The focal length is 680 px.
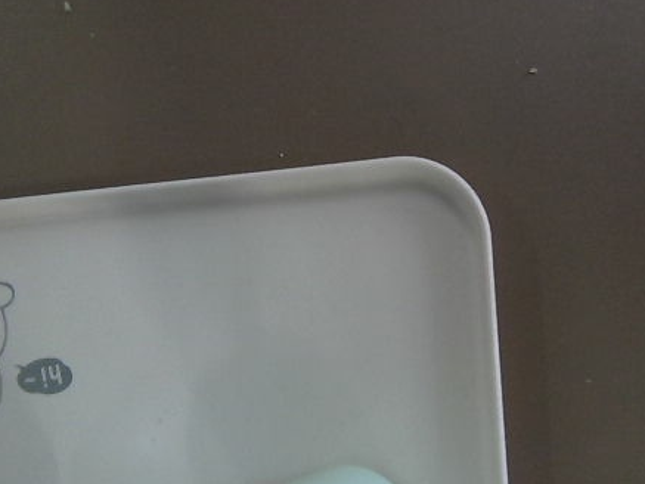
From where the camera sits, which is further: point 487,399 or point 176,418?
point 176,418

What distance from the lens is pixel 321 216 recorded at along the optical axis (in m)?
0.287

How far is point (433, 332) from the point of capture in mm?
272

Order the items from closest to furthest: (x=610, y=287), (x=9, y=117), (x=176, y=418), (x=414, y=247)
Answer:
1. (x=610, y=287)
2. (x=414, y=247)
3. (x=176, y=418)
4. (x=9, y=117)

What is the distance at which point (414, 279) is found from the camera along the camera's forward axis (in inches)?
10.82

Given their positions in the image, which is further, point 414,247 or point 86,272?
point 86,272

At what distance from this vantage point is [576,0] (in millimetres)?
263

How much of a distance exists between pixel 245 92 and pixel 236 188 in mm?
42

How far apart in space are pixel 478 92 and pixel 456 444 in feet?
0.464

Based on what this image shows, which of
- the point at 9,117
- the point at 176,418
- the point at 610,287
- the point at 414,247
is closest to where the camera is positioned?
the point at 610,287

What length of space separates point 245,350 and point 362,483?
0.073 meters

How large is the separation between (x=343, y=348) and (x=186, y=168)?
0.106 meters

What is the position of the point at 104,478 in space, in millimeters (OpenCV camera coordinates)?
(-96, 105, 309)

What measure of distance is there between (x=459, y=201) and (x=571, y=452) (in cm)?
10.6

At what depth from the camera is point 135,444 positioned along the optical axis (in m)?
0.305

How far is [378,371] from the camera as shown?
0.277 metres

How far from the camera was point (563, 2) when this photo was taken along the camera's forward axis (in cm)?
26.5

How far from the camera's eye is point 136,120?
315 millimetres

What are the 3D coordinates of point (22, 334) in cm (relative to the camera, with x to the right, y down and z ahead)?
(-13.7, 4.2, 32.4)

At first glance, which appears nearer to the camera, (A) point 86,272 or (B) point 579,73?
(B) point 579,73

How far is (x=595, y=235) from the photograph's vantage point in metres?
0.257

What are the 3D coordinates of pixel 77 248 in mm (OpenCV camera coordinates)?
(-111, 3, 318)

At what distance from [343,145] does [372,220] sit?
0.114ft
